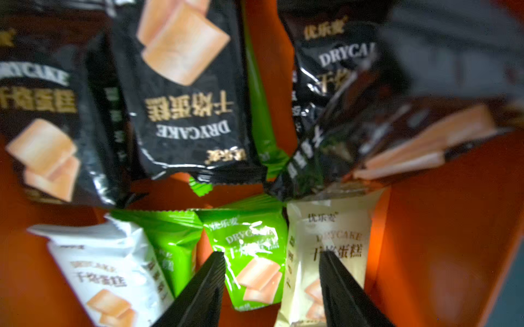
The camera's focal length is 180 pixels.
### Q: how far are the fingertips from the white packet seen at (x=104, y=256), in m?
Looks like 0.081 metres.

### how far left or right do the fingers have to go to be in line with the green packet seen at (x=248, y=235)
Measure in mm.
14 millimetres to the left or so.

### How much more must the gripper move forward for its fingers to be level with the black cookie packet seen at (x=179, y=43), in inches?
Around 0.5 inches to go.

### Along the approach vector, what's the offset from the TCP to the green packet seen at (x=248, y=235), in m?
0.014 metres along the approach axis.

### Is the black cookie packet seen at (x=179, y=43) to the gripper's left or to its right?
Hmm, left.

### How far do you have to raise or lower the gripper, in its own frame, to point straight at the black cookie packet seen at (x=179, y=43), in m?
Go 0.093 metres up.

